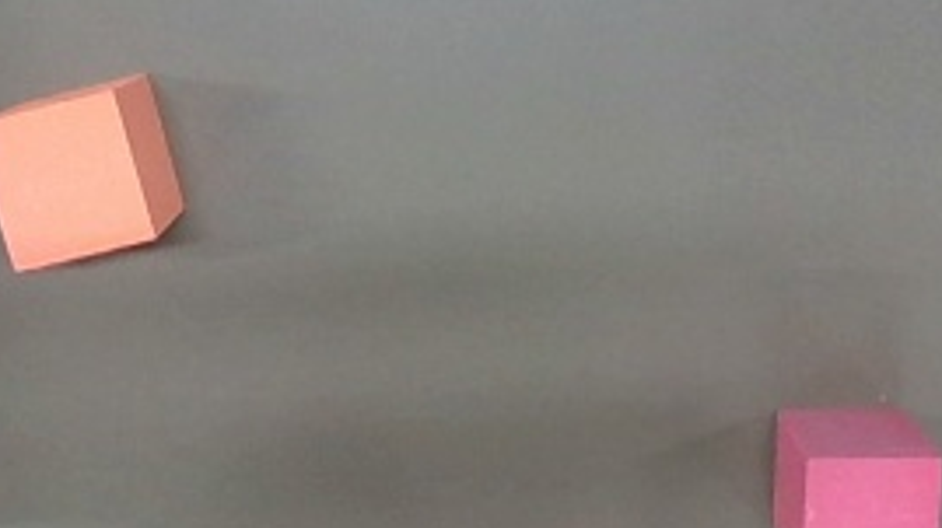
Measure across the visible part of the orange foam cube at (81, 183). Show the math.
Real size ≈ 6.4 cm
Edge pixels: (58, 97), (100, 252)
Size in pixels = √((100 - 58)² + (252 - 97)²) = 161 px
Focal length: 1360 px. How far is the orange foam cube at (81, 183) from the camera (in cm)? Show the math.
Depth = focal length × real size / size in pixels = 1360 × 6.4 / 161 = 54.1 cm
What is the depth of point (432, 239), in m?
0.61
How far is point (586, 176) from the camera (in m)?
0.60
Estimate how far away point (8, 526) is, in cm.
63.5
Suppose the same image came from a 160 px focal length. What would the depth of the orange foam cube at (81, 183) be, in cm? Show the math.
Depth = focal length × real size / size in pixels = 160 × 6.4 / 161 = 6.4 cm
